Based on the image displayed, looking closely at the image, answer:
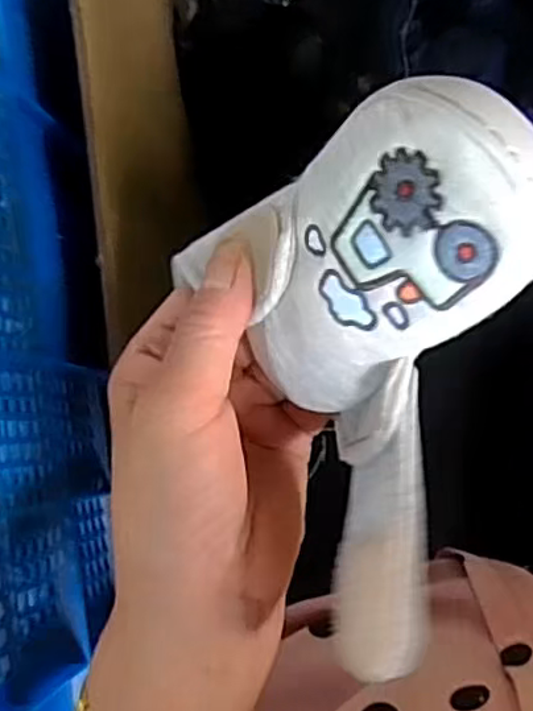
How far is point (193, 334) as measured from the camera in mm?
241

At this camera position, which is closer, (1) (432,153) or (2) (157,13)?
(1) (432,153)

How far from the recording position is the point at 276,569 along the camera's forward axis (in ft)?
0.820

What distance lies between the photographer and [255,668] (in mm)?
256

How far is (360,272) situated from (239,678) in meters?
0.137

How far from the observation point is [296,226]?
0.244m

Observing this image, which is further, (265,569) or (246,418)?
(246,418)

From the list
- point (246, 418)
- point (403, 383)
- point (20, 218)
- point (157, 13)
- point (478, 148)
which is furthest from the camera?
point (157, 13)

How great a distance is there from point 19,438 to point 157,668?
0.273m

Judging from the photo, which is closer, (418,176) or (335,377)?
(418,176)

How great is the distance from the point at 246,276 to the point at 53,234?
37.2 cm

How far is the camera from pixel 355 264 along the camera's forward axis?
0.739 ft

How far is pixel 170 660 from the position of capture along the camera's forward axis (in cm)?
23.5

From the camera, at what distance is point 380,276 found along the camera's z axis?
0.727ft

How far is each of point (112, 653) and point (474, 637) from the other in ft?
0.665

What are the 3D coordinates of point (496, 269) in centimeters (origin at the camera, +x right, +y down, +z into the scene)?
(6.1, -2.3, 20.4)

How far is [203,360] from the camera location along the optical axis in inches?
9.33

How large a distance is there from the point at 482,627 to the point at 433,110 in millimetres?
275

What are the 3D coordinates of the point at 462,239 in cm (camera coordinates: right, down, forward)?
(5.2, -3.1, 20.4)

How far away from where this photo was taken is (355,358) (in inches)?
9.46

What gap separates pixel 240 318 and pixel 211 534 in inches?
2.69

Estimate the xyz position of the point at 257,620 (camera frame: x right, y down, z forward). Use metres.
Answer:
(-0.003, 0.085, 0.246)

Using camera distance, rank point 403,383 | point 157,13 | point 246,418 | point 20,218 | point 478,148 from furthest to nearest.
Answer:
point 157,13, point 20,218, point 246,418, point 403,383, point 478,148
